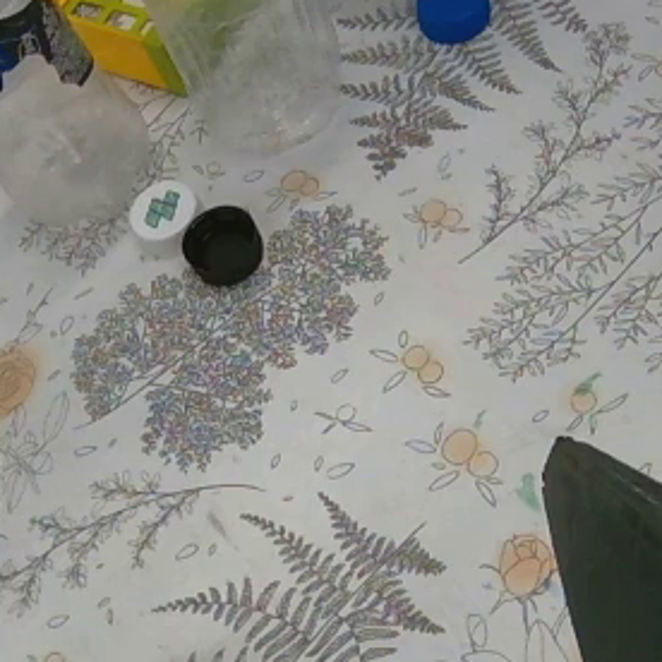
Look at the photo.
In standard image coordinates, is the x value of the black cap at pixel (226, 245) greater than half the image width? no
If the camera wanted to lean toward the blue cap at pixel (452, 5), which way would it lean, left or right? right
If the camera photo were rotated 360 degrees, which side of the white cap at pixel (161, 209) would the blue cap at pixel (452, 5) appear on: left or right? right
If we cropped this photo down to only its left half, would the white cap at pixel (161, 209) still be in it? yes
